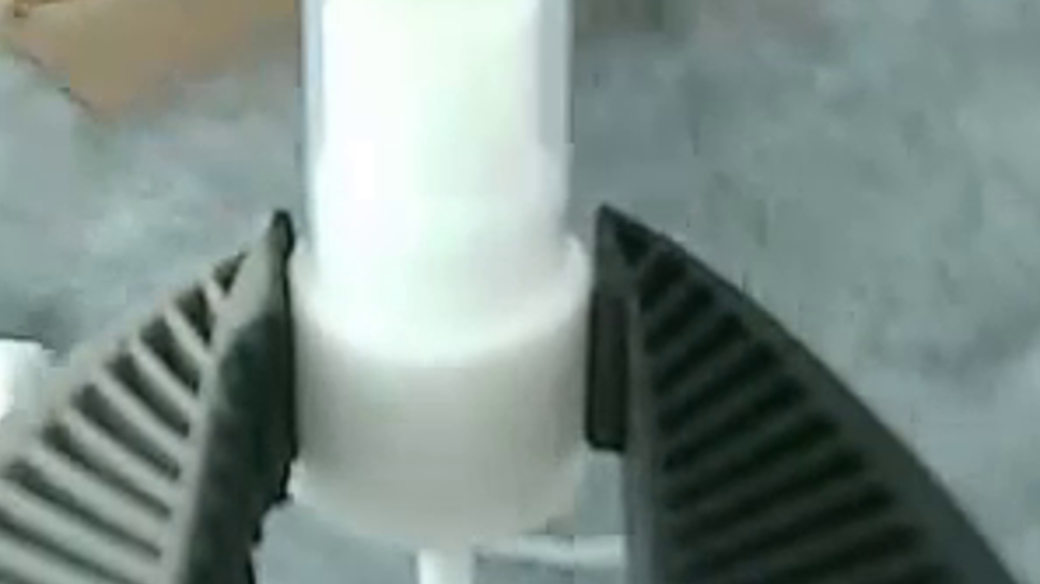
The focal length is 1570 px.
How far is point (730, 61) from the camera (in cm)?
25.3
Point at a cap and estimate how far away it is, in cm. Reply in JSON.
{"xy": [435, 271], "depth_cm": 11.6}
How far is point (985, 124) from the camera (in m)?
0.246
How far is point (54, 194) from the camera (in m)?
0.268
